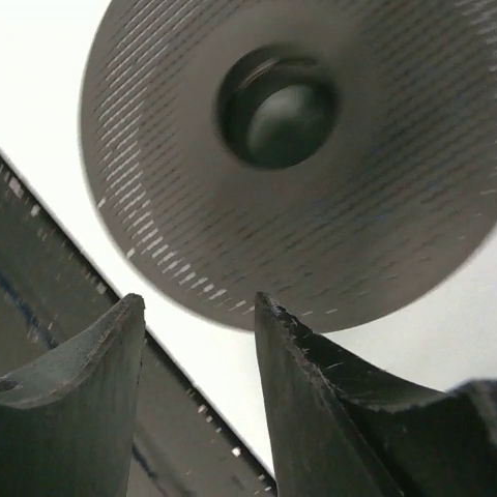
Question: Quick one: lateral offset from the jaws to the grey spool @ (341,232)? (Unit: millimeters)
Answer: 59 millimeters to the right.

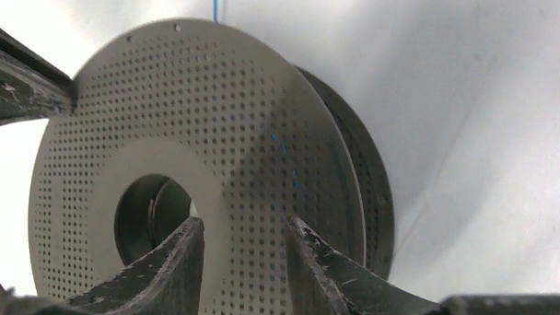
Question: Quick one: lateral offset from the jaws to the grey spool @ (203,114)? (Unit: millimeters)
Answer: 18 millimeters to the left.

